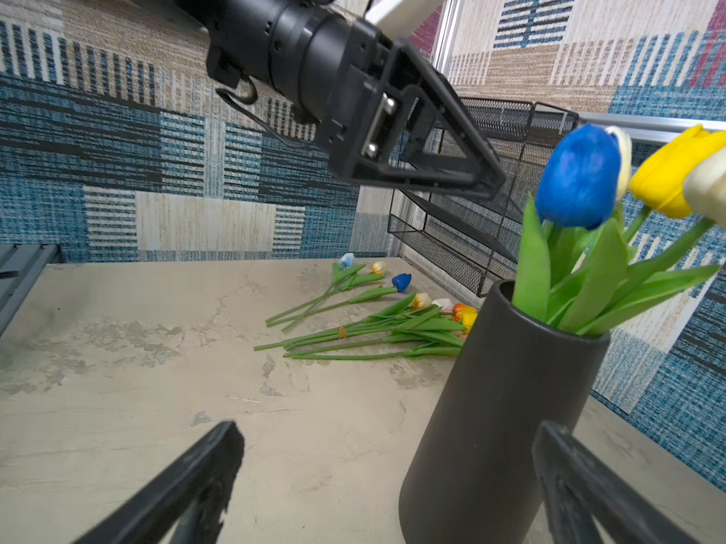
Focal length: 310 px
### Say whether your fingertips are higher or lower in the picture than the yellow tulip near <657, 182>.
lower

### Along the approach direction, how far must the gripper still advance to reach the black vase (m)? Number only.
0.067

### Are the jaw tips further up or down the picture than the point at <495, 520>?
up

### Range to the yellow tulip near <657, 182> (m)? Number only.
0.165

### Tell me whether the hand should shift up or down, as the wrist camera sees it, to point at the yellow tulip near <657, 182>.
up

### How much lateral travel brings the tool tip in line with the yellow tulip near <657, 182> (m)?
0.147 right

